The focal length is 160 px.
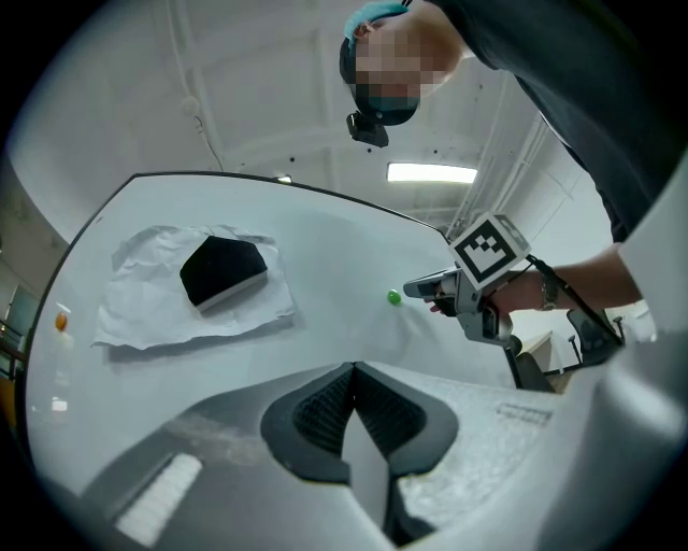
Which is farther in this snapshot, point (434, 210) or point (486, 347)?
point (434, 210)

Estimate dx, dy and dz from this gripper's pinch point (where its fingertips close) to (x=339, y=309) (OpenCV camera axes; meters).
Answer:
(-0.023, -0.005, 0.145)

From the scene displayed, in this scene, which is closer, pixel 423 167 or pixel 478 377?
pixel 478 377

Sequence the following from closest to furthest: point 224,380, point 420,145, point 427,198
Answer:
point 224,380 → point 420,145 → point 427,198

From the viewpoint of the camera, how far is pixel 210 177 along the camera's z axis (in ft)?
1.042

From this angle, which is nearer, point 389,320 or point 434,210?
point 389,320

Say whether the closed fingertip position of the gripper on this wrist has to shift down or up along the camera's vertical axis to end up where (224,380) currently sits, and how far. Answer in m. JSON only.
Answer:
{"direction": "down", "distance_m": 0.061}

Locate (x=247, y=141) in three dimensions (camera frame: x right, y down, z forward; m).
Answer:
(-1.309, -1.797, 1.525)

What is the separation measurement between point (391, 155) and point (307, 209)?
2474 millimetres

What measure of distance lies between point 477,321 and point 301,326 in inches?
9.30

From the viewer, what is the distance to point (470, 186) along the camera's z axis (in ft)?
6.333

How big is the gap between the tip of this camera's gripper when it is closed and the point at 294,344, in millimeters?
122

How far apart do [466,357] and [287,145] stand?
8.694 feet

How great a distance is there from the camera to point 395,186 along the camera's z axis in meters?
2.451

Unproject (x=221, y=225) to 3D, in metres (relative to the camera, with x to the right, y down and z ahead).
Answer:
(-0.229, -0.098, 0.243)

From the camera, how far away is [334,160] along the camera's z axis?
202.0cm

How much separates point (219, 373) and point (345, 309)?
0.195 m

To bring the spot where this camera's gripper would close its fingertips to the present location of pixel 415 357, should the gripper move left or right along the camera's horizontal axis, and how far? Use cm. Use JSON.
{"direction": "right", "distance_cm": 10.9}

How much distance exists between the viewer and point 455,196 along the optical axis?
260.5 centimetres

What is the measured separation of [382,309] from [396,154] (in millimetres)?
2677

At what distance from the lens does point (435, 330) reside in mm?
313

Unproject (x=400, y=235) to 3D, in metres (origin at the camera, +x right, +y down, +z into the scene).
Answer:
(0.165, -0.140, 0.490)

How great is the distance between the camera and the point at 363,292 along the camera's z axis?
11.67 inches

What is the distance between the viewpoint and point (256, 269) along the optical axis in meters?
0.208

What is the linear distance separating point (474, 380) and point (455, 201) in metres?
3.538

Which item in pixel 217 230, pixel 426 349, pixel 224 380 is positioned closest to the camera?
pixel 224 380

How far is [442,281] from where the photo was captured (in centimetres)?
20.3
